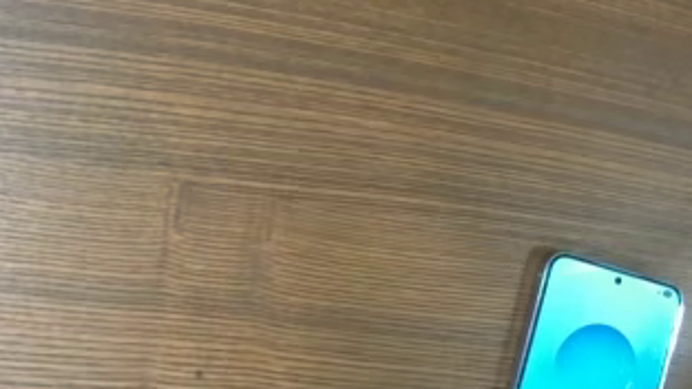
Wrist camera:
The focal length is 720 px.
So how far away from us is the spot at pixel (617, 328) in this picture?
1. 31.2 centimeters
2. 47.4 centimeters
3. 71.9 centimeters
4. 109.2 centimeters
1
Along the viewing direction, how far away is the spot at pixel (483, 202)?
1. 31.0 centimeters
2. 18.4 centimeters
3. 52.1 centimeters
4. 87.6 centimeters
1
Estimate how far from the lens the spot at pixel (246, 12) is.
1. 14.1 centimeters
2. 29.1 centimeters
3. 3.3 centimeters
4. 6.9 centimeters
2
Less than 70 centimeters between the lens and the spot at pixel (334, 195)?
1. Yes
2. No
1
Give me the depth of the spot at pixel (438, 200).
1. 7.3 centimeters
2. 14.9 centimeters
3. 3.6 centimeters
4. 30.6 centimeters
4
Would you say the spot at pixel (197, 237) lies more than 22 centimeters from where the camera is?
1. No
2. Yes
2
